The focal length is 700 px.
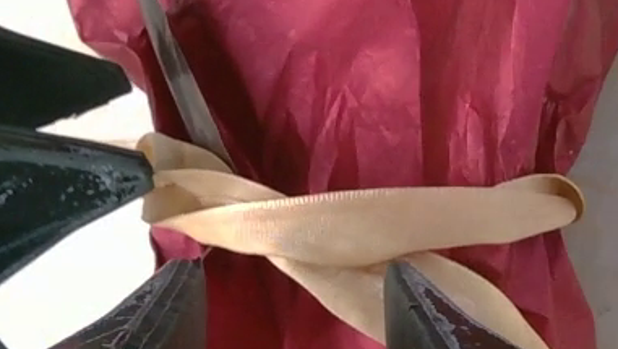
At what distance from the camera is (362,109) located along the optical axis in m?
0.216

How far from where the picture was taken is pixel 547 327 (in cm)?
16.8

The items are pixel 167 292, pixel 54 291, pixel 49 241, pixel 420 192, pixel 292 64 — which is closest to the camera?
pixel 167 292

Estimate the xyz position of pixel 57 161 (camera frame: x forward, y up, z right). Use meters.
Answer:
(0.198, 0.004, -0.071)

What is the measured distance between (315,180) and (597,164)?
90 mm

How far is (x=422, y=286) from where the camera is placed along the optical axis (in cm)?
12.2

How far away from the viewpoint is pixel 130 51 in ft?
0.953

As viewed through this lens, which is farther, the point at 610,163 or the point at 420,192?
the point at 610,163

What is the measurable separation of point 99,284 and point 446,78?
0.847 ft

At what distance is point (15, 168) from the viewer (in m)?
0.193

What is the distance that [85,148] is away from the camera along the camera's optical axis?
0.672ft

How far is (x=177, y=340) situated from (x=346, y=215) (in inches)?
2.36

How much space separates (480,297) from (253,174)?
0.109m

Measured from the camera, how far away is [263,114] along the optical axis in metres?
0.244

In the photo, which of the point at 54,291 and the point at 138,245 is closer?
the point at 138,245

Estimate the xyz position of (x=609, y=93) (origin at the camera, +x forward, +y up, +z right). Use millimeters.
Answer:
(222, 26, 95)

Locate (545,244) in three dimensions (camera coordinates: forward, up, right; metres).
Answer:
(0.170, -0.017, 0.058)

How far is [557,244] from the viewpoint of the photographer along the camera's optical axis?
176mm

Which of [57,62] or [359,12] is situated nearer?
[359,12]

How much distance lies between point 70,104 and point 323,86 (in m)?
0.096

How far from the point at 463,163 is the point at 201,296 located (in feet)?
0.240

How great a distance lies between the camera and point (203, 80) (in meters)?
0.256

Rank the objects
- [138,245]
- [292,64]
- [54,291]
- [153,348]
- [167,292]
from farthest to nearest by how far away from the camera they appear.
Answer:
1. [54,291]
2. [138,245]
3. [292,64]
4. [167,292]
5. [153,348]
